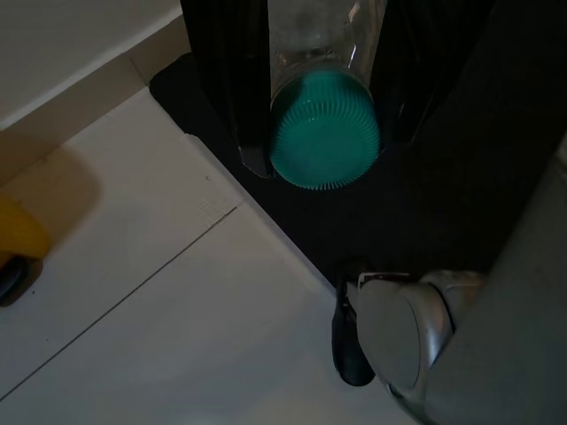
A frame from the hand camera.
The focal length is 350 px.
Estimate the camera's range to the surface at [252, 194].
62.1 centimetres.
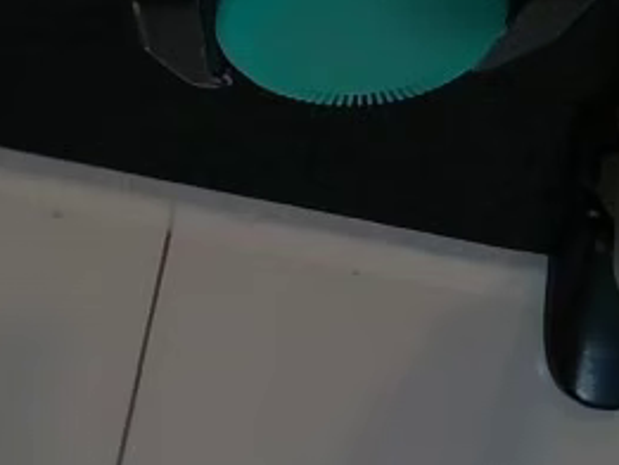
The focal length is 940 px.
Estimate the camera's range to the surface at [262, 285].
58.1 centimetres.
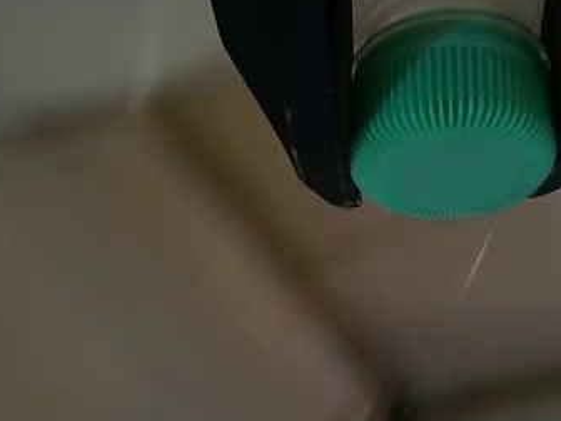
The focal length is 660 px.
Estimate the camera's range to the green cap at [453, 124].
7.9 centimetres.
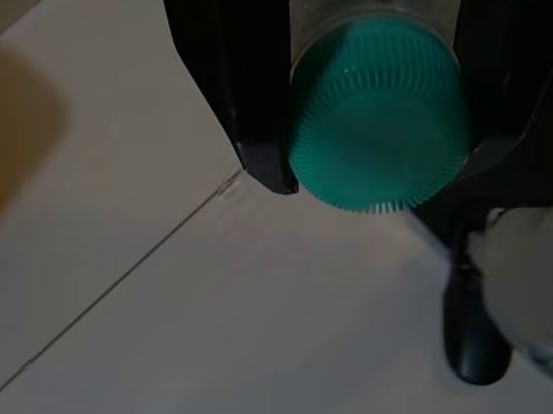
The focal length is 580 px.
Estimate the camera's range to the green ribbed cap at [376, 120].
8.0 centimetres.
